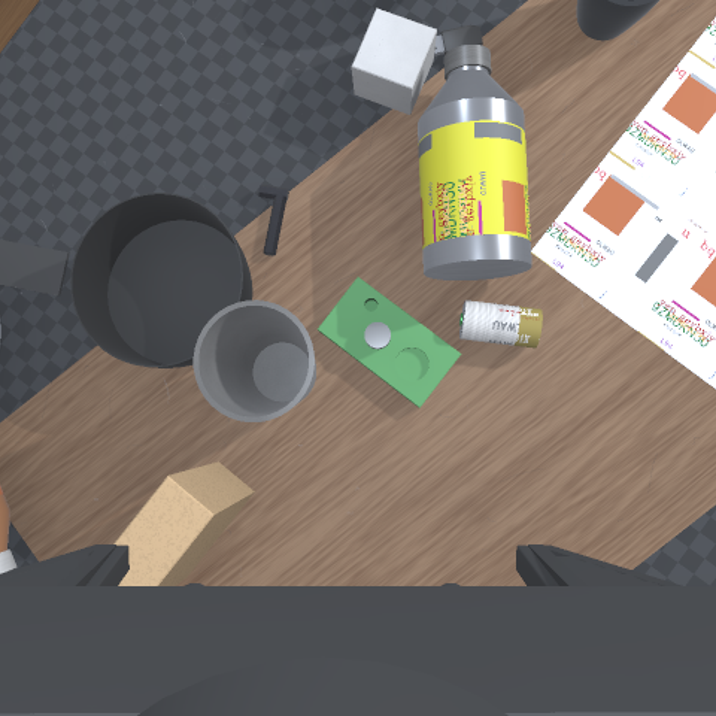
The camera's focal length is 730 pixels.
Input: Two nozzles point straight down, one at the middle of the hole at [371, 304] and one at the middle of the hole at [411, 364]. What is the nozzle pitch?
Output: 4.9 cm
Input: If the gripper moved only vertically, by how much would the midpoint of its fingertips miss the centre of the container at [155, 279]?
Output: 17.6 cm
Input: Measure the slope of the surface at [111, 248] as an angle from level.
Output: 84°
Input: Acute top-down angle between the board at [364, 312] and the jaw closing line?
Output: 38°
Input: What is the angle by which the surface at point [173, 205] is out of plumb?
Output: 3°
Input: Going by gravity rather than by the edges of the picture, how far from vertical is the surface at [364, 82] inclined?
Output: 0°
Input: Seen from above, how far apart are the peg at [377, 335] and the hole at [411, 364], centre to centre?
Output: 2.9 cm
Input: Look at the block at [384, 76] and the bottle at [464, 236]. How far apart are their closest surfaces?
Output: 1.0 cm
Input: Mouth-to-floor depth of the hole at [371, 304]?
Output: 1.0 cm
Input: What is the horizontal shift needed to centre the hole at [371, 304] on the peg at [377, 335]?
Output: 2.2 cm
